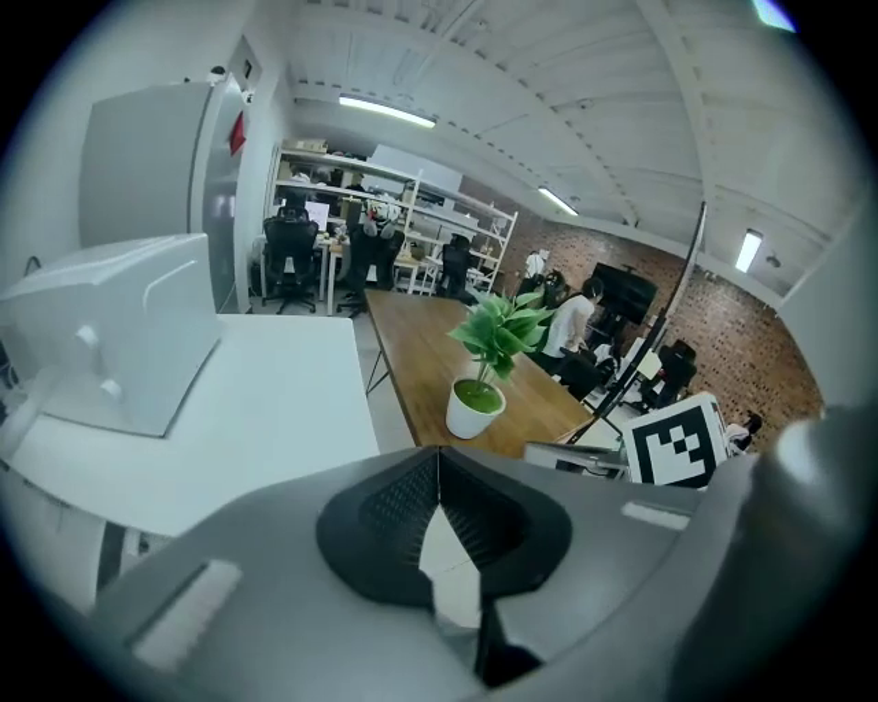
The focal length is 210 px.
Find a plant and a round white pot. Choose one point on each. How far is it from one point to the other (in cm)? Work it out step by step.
Plant: pixel (501, 328), depth ≈ 28.3 cm
Round white pot: pixel (464, 422), depth ≈ 37.3 cm
Gap across the image ≈ 17.3 cm
Depth gap = 37.3 − 28.3 = 9.0 cm
Straight-line distance = √(gap across the image² + depth gap²) = √(17.3² + 9.0²) = 19.5 cm
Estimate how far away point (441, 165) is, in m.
3.058
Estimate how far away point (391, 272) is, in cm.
205.3
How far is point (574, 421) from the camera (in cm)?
53.0
